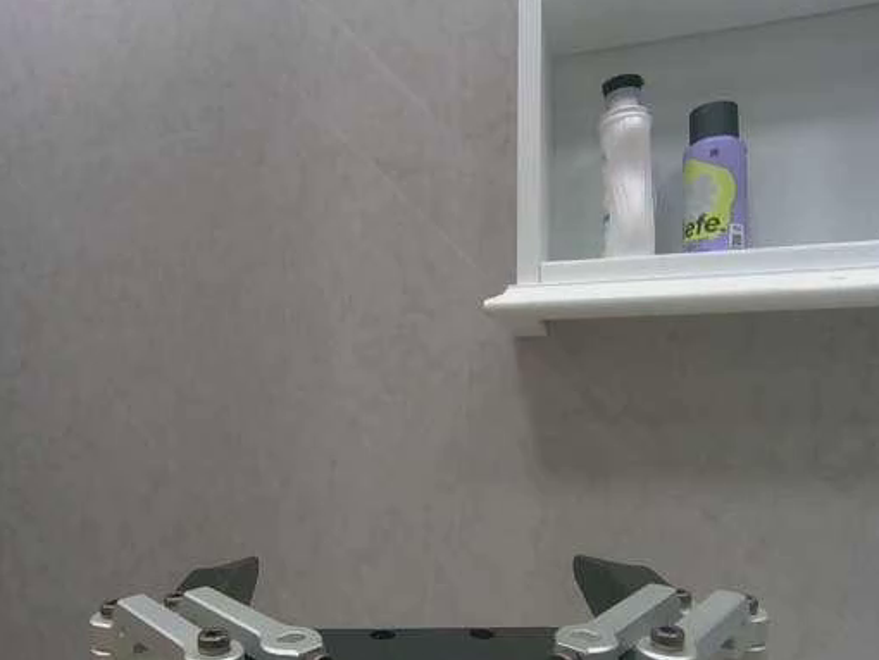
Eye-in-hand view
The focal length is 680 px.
More than 0.017 meters wide: is that true of the white bottle at column 624, row 169?
[1] No
[2] Yes
[2]
Find the distance between the white bottle at column 624, row 169 and the camera.
[1] 0.253 meters
[2] 0.508 meters
[2]
How long do you think the white bottle at column 624, row 169 is?
[1] 0.283 meters
[2] 0.140 meters
[3] 0.069 meters
[4] 0.573 meters
[2]
If I'm looking through this camera, how far away is the purple bottle at column 714, row 176?
[1] 0.492 meters
[2] 1.586 meters
[3] 0.727 meters
[4] 1.074 meters
[1]
